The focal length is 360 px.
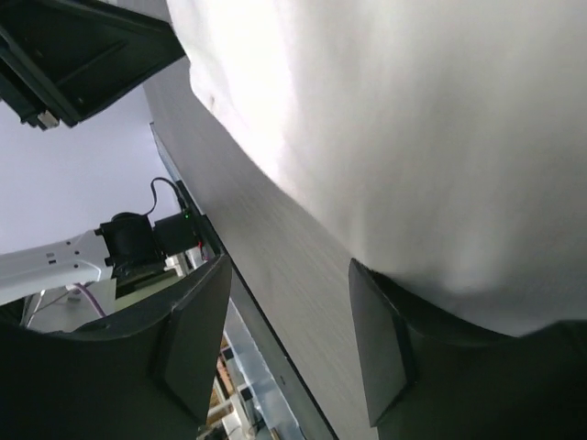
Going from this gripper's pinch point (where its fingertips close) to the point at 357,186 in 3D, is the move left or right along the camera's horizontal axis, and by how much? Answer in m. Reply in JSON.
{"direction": "right", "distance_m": 0.027}

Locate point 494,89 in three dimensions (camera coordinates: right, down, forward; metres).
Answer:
(0.043, -0.028, 0.076)

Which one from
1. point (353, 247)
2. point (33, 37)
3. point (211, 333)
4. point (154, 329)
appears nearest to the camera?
point (154, 329)

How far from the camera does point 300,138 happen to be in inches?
6.30

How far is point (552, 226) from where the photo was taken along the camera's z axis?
0.248 ft

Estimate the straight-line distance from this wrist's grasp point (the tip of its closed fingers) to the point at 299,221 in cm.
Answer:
5.7

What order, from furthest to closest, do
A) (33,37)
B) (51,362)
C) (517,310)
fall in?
(33,37)
(517,310)
(51,362)

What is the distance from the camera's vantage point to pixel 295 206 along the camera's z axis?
201 millimetres

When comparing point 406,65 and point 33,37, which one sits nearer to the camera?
point 406,65

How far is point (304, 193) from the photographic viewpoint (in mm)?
180

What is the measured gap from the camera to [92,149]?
744 millimetres

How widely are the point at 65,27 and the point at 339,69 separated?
166mm

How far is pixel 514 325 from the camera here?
0.09 meters

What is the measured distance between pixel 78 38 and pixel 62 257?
0.36 metres

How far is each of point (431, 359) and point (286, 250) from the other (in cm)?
18.4

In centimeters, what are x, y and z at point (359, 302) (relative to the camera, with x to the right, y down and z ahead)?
(2.3, 2.9, 12.6)

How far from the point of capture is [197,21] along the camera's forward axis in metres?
0.18

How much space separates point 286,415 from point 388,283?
0.46 metres

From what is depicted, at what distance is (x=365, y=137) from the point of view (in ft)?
0.40

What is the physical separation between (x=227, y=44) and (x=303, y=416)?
1.254ft

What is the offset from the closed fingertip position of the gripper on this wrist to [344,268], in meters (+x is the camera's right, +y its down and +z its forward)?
(0.027, 0.005, 0.024)

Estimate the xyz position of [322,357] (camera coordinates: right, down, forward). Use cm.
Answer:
(2.0, 9.9, 25.8)

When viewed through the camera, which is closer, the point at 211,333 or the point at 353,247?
the point at 211,333

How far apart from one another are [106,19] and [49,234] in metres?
0.77

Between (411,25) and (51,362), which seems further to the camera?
(411,25)

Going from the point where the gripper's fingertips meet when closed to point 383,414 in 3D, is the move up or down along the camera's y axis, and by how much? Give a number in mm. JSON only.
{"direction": "down", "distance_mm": 33}

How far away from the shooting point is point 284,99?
155 millimetres
